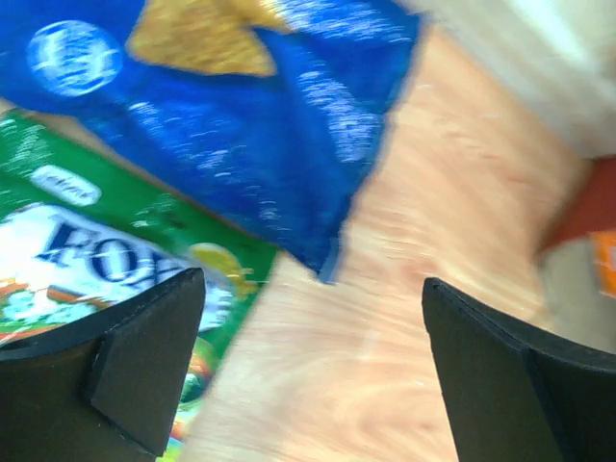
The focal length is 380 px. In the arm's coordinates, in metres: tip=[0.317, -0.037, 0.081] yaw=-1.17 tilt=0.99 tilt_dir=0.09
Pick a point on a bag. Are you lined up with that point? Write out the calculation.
Bag: at (268, 137)
Spot straight below the gripper: (262, 271)
Error right in the image ≈ -0.009 m
Error up in the image ≈ 0.067 m
Image right, in the arm's axes = (cos(yaw), sin(yaw)) = (cos(-1.17), sin(-1.17)) = (0.390, -0.921)
Image up, in the arm's axes = (-sin(yaw), cos(yaw)) = (0.921, 0.390)
Move = error right × image right + error up × image up = -0.009 × (0.390, -0.921) + 0.067 × (0.921, 0.390) = (0.058, 0.034) m
Goal = tip + move = (0.317, -0.037) + (0.058, 0.034) = (0.375, -0.003) m
Length of the move = √(0.058² + 0.034²) = 0.067 m
Lined up (within 0.02 m)? 0.067 ≥ 0.02, so no
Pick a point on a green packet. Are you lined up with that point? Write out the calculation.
Green packet: at (92, 235)
Spot straight below the gripper: (262, 271)
Error right in the image ≈ -0.082 m
Error up in the image ≈ 0.016 m
Image right, in the arm's axes = (cos(yaw), sin(yaw)) = (cos(-1.17), sin(-1.17)) = (0.390, -0.921)
Image up, in the arm's axes = (-sin(yaw), cos(yaw)) = (0.921, 0.390)
Move = error right × image right + error up × image up = -0.082 × (0.390, -0.921) + 0.016 × (0.921, 0.390) = (-0.017, 0.082) m
Goal = tip + move = (0.317, -0.037) + (-0.017, 0.082) = (0.300, 0.045) m
Length of the move = √((-0.017)² + 0.082²) = 0.084 m
Lined up (within 0.02 m)? 0.084 ≥ 0.02, so no
